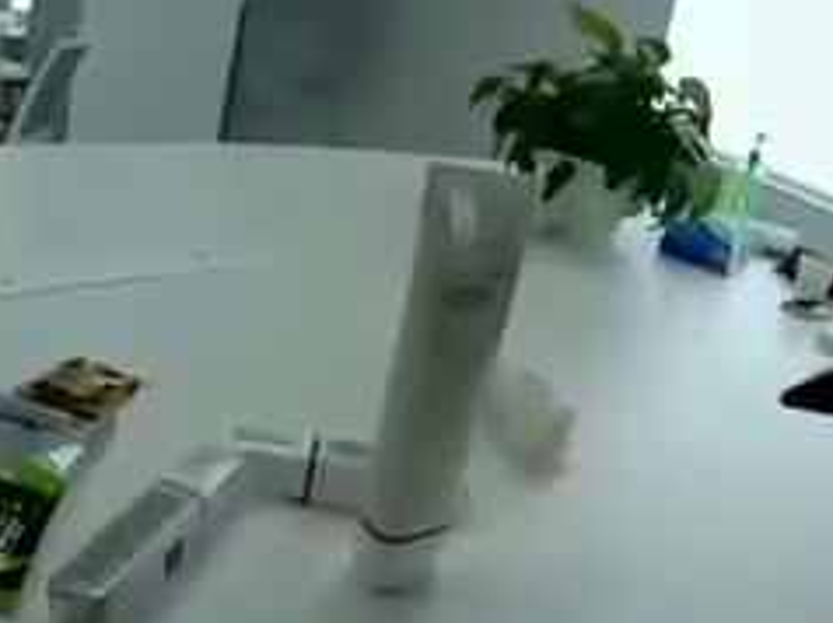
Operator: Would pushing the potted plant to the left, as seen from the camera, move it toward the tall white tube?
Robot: Yes
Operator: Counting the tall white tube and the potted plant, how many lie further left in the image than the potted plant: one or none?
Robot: One
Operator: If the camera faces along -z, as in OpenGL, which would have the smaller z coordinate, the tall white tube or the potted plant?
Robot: The potted plant
